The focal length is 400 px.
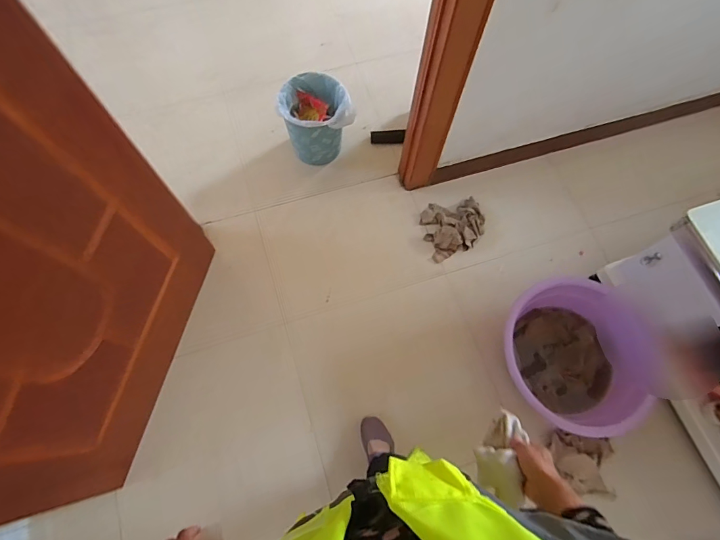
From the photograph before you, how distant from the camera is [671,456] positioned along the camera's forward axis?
125.8 cm

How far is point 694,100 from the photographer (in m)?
1.532

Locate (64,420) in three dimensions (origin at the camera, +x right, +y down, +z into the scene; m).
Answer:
(-0.675, 0.343, 0.910)

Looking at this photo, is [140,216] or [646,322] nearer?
[140,216]

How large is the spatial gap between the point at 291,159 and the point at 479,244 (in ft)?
2.776

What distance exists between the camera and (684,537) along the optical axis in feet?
3.984

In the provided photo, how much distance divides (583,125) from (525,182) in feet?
1.002

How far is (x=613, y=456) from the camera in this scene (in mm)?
1280

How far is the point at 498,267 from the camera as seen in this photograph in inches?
58.10

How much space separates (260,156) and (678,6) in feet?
4.937

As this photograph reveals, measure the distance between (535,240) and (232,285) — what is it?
1143 mm

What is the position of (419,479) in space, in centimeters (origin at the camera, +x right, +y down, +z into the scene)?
(5.4, 18.9, 36.0)

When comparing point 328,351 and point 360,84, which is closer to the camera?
point 328,351

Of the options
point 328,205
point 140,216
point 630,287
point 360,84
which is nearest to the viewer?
point 140,216

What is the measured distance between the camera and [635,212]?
5.142 ft

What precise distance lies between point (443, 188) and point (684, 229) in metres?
0.792

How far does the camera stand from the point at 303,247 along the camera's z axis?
1.462 metres

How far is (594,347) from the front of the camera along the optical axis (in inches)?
52.00

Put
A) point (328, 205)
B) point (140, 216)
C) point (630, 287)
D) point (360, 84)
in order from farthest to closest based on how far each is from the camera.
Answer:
point (360, 84), point (328, 205), point (630, 287), point (140, 216)

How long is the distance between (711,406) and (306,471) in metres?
1.235

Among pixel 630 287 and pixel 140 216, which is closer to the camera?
pixel 140 216

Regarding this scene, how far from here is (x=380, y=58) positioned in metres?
1.812

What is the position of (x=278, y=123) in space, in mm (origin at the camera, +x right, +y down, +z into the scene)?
(-350, -627, 1706)
